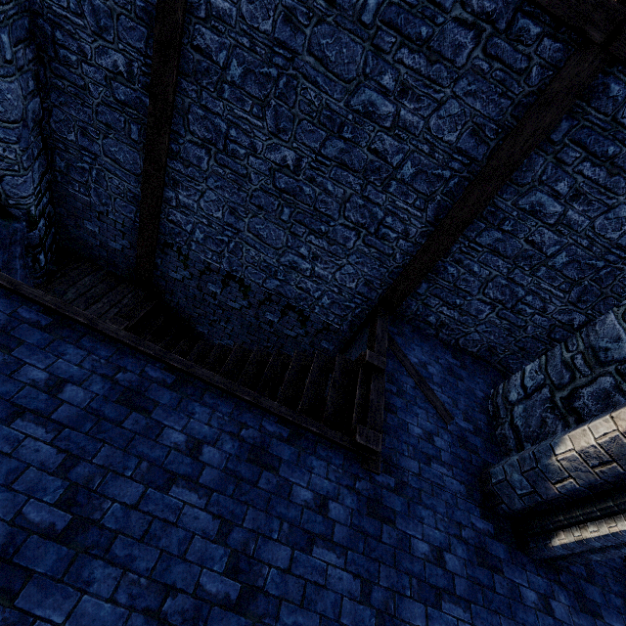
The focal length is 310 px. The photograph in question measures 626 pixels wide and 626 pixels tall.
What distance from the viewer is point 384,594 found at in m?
3.08

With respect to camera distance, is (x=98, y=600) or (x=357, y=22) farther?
(x=357, y=22)

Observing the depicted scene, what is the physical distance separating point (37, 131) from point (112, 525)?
6.59m

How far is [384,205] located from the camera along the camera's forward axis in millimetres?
5371

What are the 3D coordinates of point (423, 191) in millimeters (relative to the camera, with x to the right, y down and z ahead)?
(1794, -1985, 5102)

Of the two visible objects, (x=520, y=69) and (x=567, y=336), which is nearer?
(x=520, y=69)

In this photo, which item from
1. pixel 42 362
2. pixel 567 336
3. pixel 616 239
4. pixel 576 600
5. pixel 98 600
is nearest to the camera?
pixel 98 600

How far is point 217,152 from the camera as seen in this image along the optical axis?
17.9ft

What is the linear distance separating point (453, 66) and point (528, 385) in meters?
4.93

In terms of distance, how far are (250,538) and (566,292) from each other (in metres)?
6.25

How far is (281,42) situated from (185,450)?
5380mm

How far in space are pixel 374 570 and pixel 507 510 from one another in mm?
2186

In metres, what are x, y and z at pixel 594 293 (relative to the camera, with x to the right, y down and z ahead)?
(4.92, -0.33, 5.48)

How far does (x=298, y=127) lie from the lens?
4.95 metres

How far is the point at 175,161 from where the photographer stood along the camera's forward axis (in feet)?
18.7

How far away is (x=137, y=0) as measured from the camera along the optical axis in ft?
14.6

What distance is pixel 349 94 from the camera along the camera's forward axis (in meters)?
4.55

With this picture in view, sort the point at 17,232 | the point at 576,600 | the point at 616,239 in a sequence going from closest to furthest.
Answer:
the point at 576,600, the point at 616,239, the point at 17,232

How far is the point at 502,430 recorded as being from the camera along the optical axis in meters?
5.30

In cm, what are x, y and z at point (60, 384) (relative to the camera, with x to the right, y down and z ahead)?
(-254, 72, 314)

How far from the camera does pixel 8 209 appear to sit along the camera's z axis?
215 inches

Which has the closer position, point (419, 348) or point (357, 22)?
point (357, 22)

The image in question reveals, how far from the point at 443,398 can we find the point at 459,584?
2.60 meters
